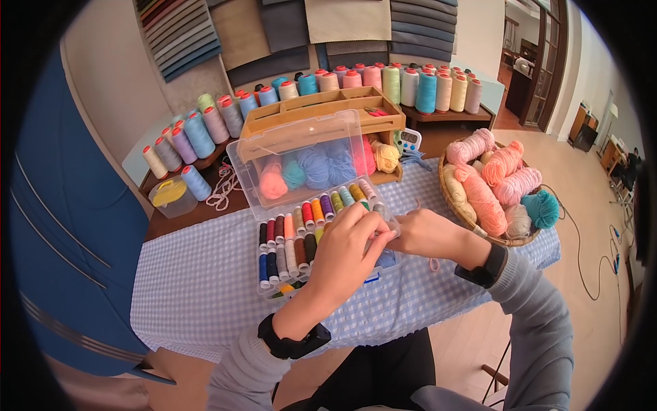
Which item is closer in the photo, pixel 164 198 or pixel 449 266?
pixel 449 266

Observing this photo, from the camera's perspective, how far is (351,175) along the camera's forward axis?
43.2 cm

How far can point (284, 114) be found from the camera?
0.404 m

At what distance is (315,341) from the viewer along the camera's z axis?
25.1cm

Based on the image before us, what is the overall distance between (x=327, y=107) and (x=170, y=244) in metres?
0.520

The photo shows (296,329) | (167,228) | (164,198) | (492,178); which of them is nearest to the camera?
(296,329)

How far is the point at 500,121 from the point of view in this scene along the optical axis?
195.0 centimetres

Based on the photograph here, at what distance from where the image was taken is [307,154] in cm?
43.2

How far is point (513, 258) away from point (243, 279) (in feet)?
1.504

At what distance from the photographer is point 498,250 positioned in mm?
215

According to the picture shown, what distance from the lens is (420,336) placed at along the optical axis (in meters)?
0.432

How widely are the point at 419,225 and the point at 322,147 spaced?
0.306 meters

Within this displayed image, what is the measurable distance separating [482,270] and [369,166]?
11.89 inches

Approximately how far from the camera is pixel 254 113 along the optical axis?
1.467 ft

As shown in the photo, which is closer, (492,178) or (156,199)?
(492,178)

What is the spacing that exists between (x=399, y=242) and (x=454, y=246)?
8.1 cm

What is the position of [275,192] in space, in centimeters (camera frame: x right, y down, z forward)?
(-11.4, -4.3, 43.1)

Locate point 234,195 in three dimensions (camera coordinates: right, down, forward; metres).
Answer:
(-0.248, -0.046, 0.508)

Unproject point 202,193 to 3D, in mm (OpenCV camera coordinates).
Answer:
(-345, -52, 498)

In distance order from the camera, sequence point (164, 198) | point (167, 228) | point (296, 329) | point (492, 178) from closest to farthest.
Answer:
1. point (296, 329)
2. point (492, 178)
3. point (164, 198)
4. point (167, 228)

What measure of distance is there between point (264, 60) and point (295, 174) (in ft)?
1.177

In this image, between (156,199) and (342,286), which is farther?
(156,199)

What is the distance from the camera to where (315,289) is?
0.735 feet
